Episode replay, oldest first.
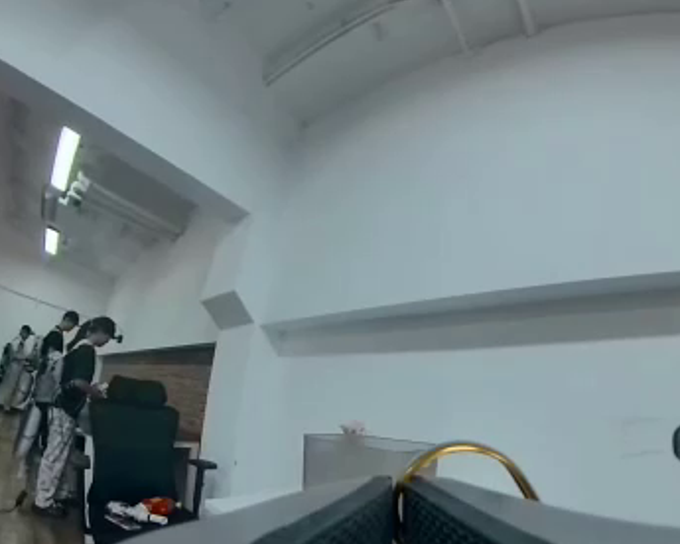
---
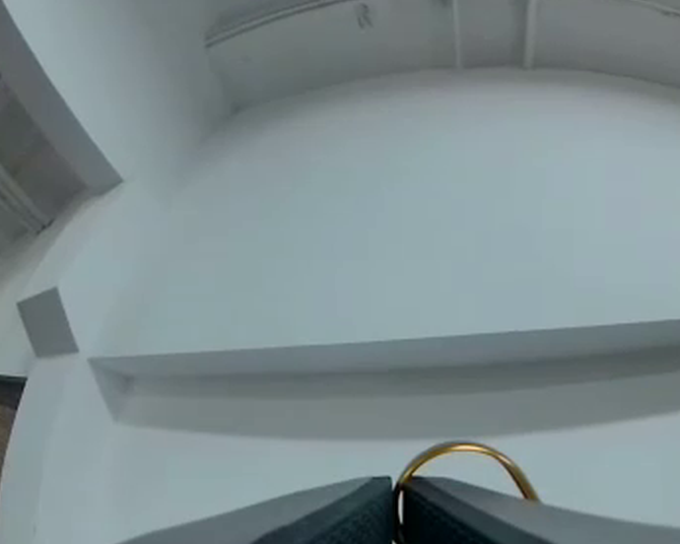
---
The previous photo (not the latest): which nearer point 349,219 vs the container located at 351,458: the container located at 351,458
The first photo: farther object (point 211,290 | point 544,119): point 211,290
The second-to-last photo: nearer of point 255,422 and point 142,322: point 255,422
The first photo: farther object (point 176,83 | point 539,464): point 176,83
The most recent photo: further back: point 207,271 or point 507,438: point 207,271
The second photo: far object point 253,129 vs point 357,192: point 253,129
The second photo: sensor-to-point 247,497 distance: 0.5 meters
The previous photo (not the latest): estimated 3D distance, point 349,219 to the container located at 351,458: 1.1 meters
